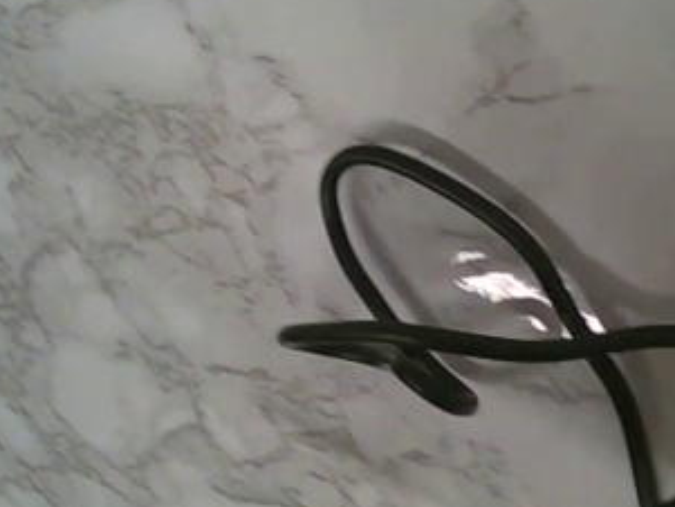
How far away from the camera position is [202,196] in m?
0.151

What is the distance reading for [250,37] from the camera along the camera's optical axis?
13.8cm

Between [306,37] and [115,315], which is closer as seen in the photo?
[306,37]

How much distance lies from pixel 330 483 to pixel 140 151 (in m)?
0.065

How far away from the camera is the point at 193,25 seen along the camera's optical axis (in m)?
0.145

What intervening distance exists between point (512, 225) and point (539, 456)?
0.033m

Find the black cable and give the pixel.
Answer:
(436, 346)

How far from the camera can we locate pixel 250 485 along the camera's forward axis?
0.522ft

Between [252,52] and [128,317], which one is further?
[128,317]

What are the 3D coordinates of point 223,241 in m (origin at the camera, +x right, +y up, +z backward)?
(-0.018, 0.002, -0.150)

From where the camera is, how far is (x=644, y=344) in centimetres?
10.4

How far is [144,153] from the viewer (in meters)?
0.158

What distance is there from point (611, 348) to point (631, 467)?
0.016 m

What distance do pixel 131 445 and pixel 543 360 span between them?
0.313ft

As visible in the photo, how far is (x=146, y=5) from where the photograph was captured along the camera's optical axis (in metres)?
0.150

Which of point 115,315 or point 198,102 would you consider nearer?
point 198,102

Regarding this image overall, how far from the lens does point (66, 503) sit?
197 millimetres

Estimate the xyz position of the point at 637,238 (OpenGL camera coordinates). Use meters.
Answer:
(0.037, 0.002, -0.105)
